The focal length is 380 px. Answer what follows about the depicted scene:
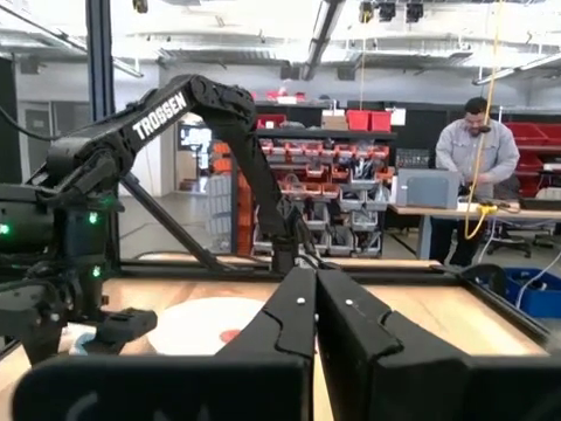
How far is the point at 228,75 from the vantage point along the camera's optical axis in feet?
16.14

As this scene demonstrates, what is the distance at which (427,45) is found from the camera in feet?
15.11

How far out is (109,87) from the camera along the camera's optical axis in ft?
2.41

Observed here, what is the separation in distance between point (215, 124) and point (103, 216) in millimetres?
248

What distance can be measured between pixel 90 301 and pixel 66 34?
201.40 inches

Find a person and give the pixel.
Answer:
[471,152]

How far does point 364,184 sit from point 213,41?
132.43 inches

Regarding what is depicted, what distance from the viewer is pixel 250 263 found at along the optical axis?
827 mm

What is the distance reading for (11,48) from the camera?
15.215ft

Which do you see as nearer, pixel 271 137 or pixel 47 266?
pixel 47 266

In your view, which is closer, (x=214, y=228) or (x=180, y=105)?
(x=180, y=105)

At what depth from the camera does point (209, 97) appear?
21.26 inches

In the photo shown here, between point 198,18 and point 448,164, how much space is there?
3.46m

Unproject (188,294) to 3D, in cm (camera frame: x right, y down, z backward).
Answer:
(-17.3, 15.7, -70.2)

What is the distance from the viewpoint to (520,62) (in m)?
4.71

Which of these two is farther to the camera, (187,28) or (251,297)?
(187,28)

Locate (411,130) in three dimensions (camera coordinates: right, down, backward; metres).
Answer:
(1.555, -0.948, -4.480)

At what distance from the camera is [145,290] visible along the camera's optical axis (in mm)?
709
